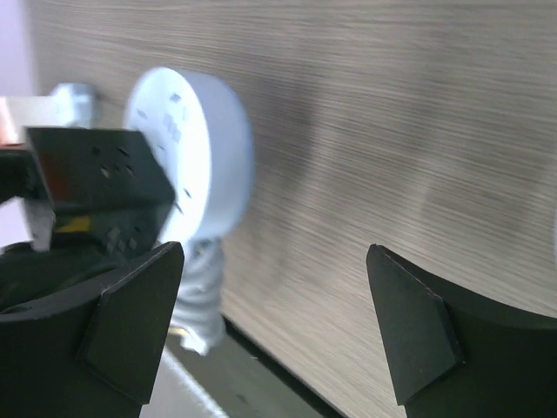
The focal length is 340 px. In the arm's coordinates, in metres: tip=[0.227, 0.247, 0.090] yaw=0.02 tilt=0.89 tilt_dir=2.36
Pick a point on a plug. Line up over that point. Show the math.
Plug: pixel (224, 148)
Where the gripper would land: (360, 211)
Offset right in the image ≈ -0.038 m
Offset up in the image ≈ 0.040 m
Image right, in the arm's axes = (cos(yaw), sin(yaw)) = (cos(0.02), sin(0.02)) = (1.000, 0.020)
Image up, in the arm's axes = (-sin(yaw), cos(yaw)) = (-0.020, 1.000)
Move = offset right × image right + offset up × image up = -0.038 × (1.000, 0.020) + 0.040 × (-0.020, 1.000) = (-0.039, 0.039) m
Goal = tip + move = (0.227, 0.247) + (-0.039, 0.039) = (0.188, 0.286) m
Length of the move = √((-0.039)² + 0.039²) = 0.055 m
Lined up before moving (within 0.02 m)? 0.055 ≥ 0.02, so no
